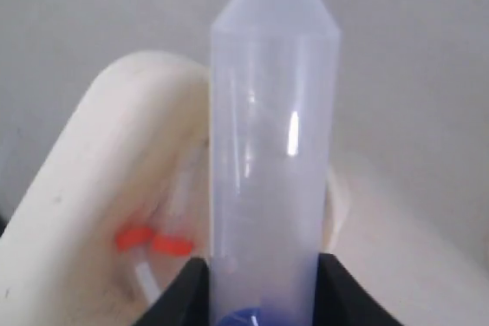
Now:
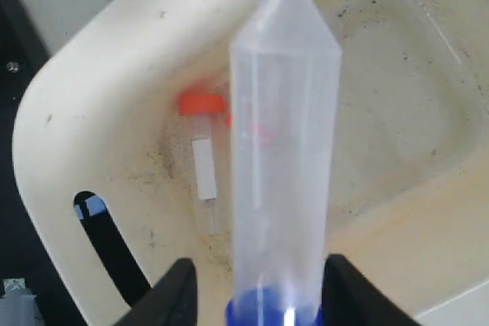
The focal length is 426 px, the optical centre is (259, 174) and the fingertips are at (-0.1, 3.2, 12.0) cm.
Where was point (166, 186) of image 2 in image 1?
[129, 310]
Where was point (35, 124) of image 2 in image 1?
out of view
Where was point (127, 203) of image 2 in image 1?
out of view
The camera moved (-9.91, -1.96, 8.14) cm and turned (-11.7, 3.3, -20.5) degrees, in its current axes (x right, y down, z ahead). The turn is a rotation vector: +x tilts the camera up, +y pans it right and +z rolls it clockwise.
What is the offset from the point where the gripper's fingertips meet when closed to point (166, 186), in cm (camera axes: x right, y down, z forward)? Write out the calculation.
In image 1: (129, 310)
Lens distortion: small
Without the rotation = (129, 310) rotated by (11.7, -3.3, 20.5) degrees = (83, 165)
Parallax in x = 83 - 166 = -83 px
Pixels from centre = 83 - 259 = -176 px
Depth = (focal length * move right - pixels from centre * move ahead) / parallax = (426 * (-9.91) - (-176) * 8.14) / (-83) = (-4221.66 - (-1432.64)) / (-83) = -2789.02 / (-83) = 33.6 cm
Right of the camera = (x - centre x) * depth / focal length = (166 - 259) * 33.6 / 426 = -7.3 cm
Down from the camera = (y - centre y) * depth / focal length = (186 - 174) * 33.6 / 426 = 0.9 cm
From the fingertips = (right, down, depth) - fingertips = (-7.3, 0.9, 33.6) - (-0.1, 3.2, 12.0) = (-7.2, -2.3, 21.6) cm
If I closed now, would that point be between the fingertips? no
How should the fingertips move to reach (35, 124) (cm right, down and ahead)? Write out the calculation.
In image 1: out of view, so can't triangulate
Depth by eye ~ 21.8 cm
Right of the camera ~ -11.3 cm
Down from the camera ~ -2.5 cm
From the fingertips = (right, down, depth) - fingertips = (-11.3, -2.5, 21.8) - (-0.1, 3.2, 12.0) = (-11.2, -5.7, 9.8) cm
If I closed now, would that point be between the fingertips? no
